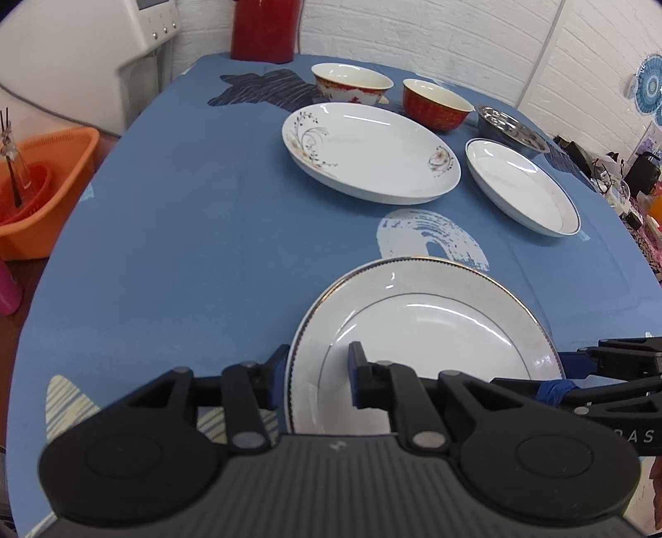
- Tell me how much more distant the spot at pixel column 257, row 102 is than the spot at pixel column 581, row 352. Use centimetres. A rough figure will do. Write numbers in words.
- Twenty centimetres
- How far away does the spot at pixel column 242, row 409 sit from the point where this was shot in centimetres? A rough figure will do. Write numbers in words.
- Seven centimetres
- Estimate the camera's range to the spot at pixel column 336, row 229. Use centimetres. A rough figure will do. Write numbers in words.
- Twenty-four centimetres
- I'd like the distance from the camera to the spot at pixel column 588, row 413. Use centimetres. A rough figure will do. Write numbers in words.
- Nine centimetres
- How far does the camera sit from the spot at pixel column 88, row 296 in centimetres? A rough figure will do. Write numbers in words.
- Sixteen centimetres
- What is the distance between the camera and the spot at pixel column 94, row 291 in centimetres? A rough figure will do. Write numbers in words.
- Sixteen centimetres
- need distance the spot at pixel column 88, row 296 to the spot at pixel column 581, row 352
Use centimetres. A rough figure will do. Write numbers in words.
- Thirty-four centimetres
